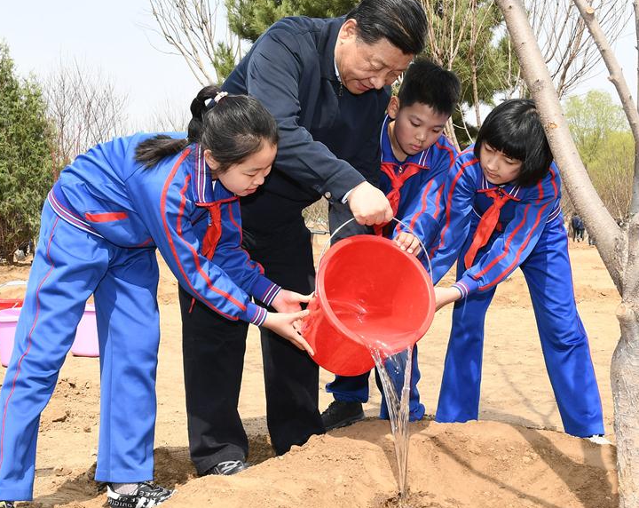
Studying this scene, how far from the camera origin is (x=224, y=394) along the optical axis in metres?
3.12

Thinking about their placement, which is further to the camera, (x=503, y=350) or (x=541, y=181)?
(x=503, y=350)

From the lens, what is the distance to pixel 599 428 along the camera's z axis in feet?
10.9

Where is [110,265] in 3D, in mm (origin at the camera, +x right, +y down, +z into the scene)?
(-773, 44, 2765)

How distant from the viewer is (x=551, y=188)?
3.27 metres

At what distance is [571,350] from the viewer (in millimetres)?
3330

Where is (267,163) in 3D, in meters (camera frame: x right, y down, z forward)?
(-0.18, -0.30, 2.51)

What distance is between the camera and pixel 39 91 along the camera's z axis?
14.5m

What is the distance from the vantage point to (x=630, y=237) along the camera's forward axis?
1988 mm

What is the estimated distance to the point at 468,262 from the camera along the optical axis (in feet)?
11.3

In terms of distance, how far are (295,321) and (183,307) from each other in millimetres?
617

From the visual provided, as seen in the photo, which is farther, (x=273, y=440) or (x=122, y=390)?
(x=273, y=440)

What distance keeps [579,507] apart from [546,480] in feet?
0.58

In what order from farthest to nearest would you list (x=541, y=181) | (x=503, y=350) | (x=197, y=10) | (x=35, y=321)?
(x=197, y=10) > (x=503, y=350) > (x=541, y=181) > (x=35, y=321)

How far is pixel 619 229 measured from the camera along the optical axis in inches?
80.0

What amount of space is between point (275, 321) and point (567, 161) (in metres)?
1.20

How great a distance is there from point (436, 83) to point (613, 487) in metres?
1.70

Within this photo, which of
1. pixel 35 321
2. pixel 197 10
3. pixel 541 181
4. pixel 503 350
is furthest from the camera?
pixel 197 10

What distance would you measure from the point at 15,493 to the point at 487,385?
11.5 ft

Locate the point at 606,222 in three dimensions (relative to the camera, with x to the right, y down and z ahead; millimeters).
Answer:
(786, -86, 2026)

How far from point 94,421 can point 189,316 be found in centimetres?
147

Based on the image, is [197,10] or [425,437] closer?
[425,437]

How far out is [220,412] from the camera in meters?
3.11
